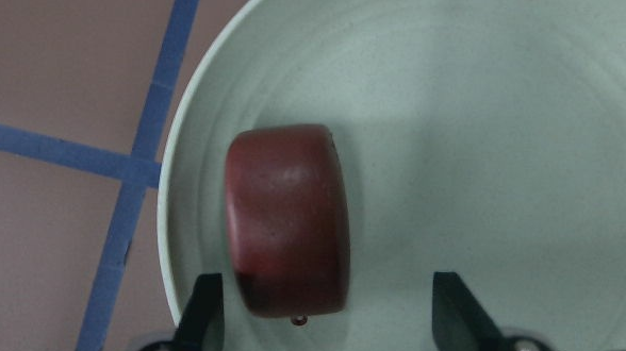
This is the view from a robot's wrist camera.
Prompt: How far does the TCP still need to travel forward to reach the level of the pale green plate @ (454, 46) in centimetres? Format: JSON
Response: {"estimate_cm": 3.4}

Prompt: left or right for the pale green plate
Format: JSON
Response: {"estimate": "right"}

Prompt: Gripper vs the pale green plate in the camera picture: move up or move down to point straight at it? Format: JSON
Response: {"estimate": "up"}

